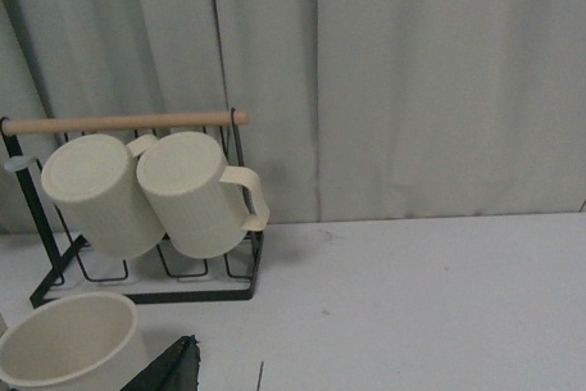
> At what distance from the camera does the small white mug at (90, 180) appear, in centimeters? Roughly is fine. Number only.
43
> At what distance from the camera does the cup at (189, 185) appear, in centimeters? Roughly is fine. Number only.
42
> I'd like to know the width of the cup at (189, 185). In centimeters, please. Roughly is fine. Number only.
8
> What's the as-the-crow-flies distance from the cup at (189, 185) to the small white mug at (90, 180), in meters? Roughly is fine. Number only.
0.08
